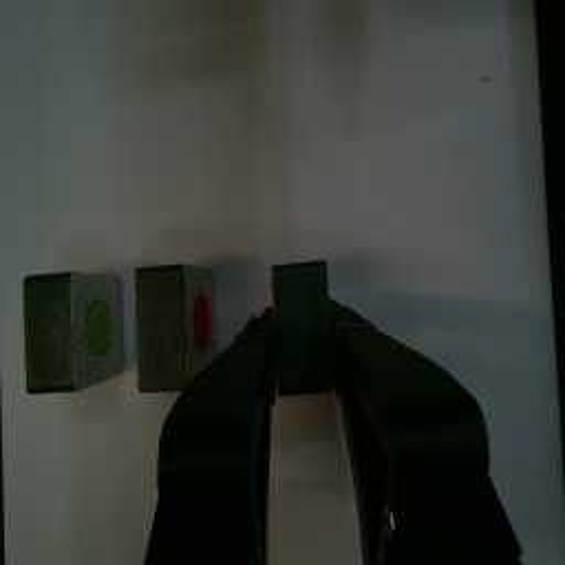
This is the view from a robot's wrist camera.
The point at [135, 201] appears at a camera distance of 16.2cm.
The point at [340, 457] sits 15.0cm from the camera.
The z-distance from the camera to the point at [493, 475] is 14.5cm.
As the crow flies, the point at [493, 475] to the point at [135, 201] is 18.3cm.
